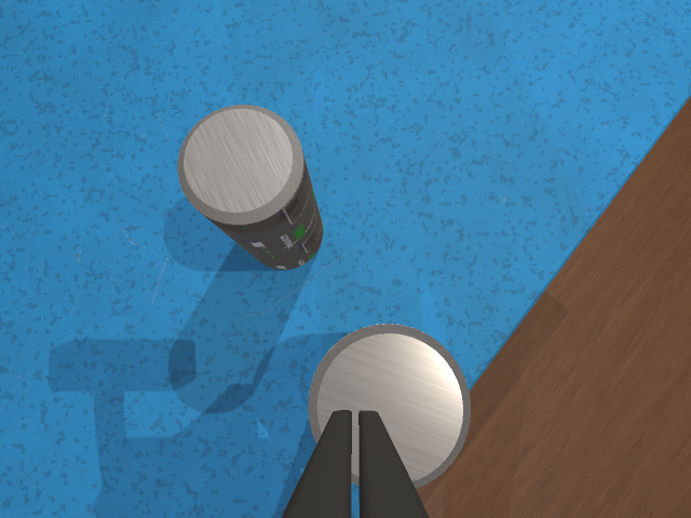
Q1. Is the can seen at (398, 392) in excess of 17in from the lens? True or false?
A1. false

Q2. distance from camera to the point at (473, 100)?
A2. approx. 13.3in

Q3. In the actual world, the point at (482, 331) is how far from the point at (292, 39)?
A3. approx. 9.9in

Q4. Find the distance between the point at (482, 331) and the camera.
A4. approx. 12.2in

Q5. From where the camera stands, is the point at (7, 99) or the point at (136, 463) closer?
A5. the point at (136, 463)

